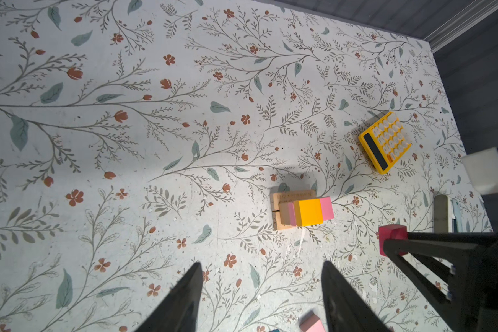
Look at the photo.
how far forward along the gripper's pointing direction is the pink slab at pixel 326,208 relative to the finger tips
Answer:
about 141 millimeters
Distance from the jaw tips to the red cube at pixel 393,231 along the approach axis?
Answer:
about 94 millimeters
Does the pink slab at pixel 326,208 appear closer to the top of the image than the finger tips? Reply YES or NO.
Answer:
YES
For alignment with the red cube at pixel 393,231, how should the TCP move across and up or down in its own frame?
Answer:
151 millimeters right; 68 millimeters down
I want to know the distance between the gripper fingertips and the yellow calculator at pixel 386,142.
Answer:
about 401 millimeters
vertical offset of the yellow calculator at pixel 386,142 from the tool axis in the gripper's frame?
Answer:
43 millimeters down
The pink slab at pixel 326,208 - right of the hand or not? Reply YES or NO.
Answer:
YES
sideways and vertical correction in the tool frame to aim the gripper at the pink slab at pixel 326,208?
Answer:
91 millimeters right; 74 millimeters down
